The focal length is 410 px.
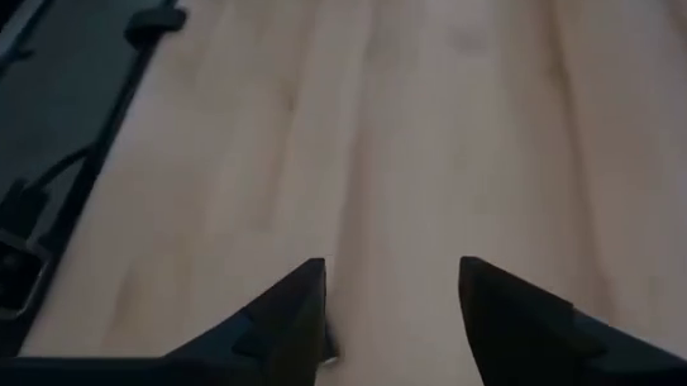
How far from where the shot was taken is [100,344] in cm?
24.2

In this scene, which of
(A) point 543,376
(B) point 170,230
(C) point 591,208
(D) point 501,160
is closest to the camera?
(A) point 543,376

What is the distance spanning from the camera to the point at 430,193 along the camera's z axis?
24.5 centimetres

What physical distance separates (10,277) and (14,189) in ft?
0.194

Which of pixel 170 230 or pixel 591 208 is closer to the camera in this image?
pixel 591 208

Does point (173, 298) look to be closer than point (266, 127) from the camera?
Yes

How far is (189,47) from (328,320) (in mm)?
276

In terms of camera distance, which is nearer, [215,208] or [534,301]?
[534,301]

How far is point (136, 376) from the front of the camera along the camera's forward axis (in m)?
0.036

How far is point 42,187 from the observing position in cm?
28.3

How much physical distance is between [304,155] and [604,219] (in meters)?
0.181

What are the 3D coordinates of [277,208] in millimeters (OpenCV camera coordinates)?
(-42, 10, 262)

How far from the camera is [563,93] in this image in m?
0.260

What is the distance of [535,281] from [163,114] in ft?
0.954

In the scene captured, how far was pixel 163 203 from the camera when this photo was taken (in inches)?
11.20

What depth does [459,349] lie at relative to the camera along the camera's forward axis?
0.653 ft

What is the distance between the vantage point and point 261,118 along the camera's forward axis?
0.998 ft

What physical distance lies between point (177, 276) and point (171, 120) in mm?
132

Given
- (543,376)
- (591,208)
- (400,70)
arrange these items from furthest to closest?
(400,70)
(591,208)
(543,376)

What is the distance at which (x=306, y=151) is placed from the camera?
28.0 centimetres

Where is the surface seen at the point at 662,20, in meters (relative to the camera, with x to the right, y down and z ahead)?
(0.212, -0.114, 0.271)

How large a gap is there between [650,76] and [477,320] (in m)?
0.247

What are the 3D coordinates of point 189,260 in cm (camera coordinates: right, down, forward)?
(-9.7, 4.2, 25.7)
